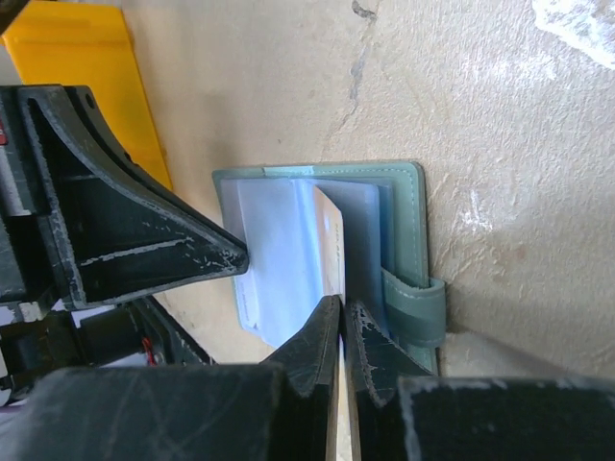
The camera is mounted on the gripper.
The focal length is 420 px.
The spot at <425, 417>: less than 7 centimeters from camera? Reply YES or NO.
YES
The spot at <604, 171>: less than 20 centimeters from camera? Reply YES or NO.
YES
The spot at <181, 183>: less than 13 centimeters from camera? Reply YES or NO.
NO
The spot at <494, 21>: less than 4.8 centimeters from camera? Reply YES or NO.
NO
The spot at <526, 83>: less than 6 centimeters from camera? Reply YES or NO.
NO
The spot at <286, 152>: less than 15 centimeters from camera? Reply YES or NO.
NO
